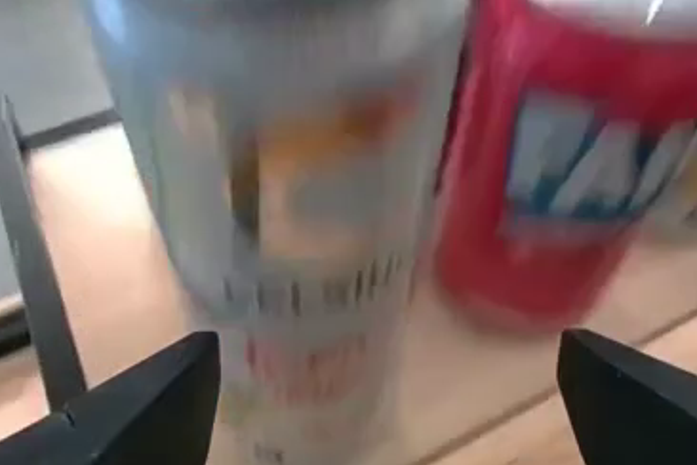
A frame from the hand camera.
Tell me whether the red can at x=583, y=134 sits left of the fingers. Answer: no
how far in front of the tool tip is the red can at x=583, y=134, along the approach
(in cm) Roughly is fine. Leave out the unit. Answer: 5
